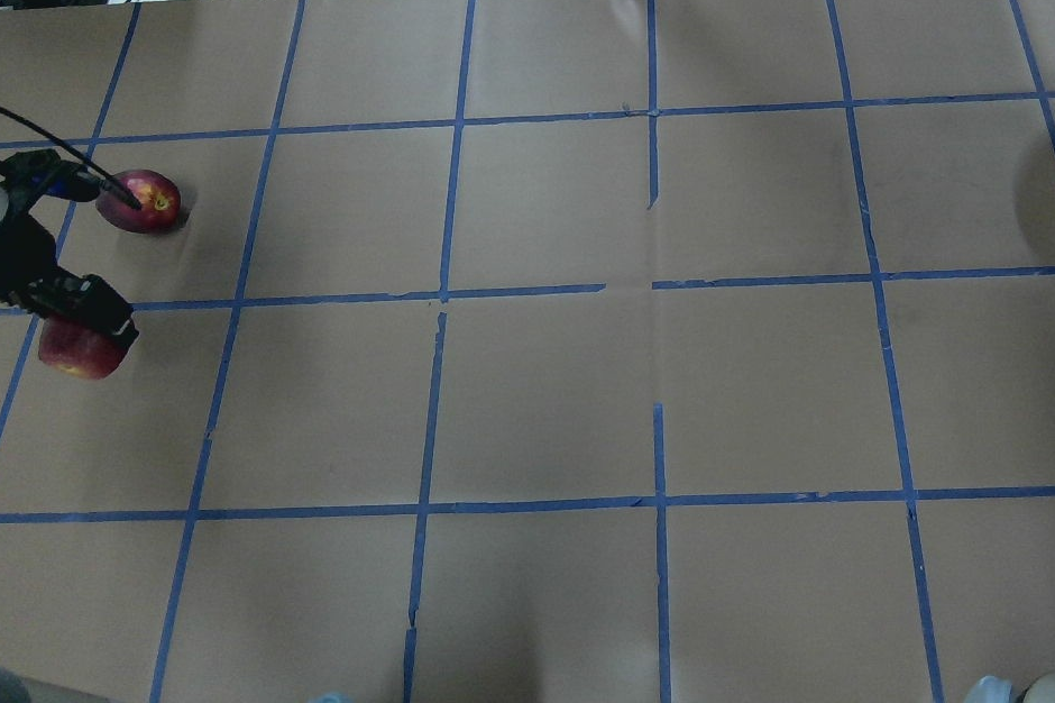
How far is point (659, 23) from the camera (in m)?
1.038
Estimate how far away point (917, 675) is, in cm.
71.0
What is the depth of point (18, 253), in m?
0.658
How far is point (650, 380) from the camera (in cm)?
83.8
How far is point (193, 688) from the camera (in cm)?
73.9
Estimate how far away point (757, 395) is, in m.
0.826
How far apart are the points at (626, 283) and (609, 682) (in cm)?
40.8
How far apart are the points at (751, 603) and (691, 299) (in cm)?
32.2
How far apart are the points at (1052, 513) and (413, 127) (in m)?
0.847
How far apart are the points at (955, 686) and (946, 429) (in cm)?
23.8
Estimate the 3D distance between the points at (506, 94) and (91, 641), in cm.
74.1
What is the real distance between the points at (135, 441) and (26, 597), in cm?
17.2
